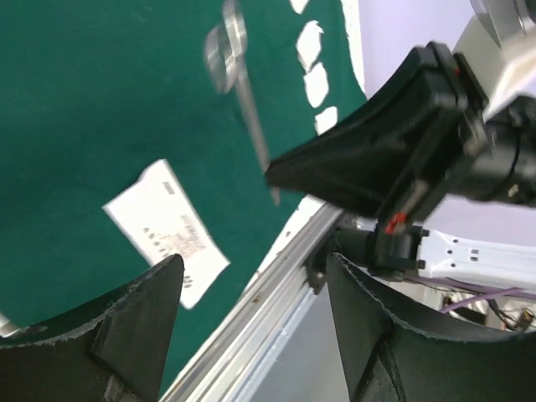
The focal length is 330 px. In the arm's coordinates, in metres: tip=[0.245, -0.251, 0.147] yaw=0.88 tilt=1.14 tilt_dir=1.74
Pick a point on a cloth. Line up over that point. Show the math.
Cloth: pixel (106, 91)
Going straight down, the gripper lands at: (98, 229)
Offset right in the picture ≈ 0.009 m
Offset up in the picture ≈ 0.094 m
Picture right, in the arm's axes = (cos(yaw), sin(yaw)) = (cos(0.88), sin(0.88)) = (0.637, 0.771)
Picture up, in the arm's axes = (-sin(yaw), cos(yaw)) = (-0.771, 0.637)
Move = offset right × picture right + offset up × picture up = 0.009 × (0.637, 0.771) + 0.094 × (-0.771, 0.637) = (-0.067, 0.067) m
Goal = tip + move = (0.245, -0.251) + (-0.067, 0.067) = (0.178, -0.184) m
Distance to move = √((-0.067)² + 0.067²) = 0.095 m
Already lined up (within 0.02 m)? 0.095 ≥ 0.02, so no
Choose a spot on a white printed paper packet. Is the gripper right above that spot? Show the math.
White printed paper packet: pixel (153, 213)
Going straight down, the gripper lands at: (98, 229)
Offset right in the picture ≈ 0.044 m
Offset up in the picture ≈ 0.008 m
Picture right, in the arm's axes = (cos(yaw), sin(yaw)) = (cos(0.88), sin(0.88)) = (0.637, 0.771)
Picture up, in the arm's axes = (-sin(yaw), cos(yaw)) = (-0.771, 0.637)
Move = offset right × picture right + offset up × picture up = 0.044 × (0.637, 0.771) + 0.008 × (-0.771, 0.637) = (0.022, 0.039) m
Goal = tip + move = (0.245, -0.251) + (0.022, 0.039) = (0.267, -0.212) m
Distance to move = √(0.022² + 0.039²) = 0.045 m
Lined up (within 0.02 m)? 0.045 ≥ 0.02, so no
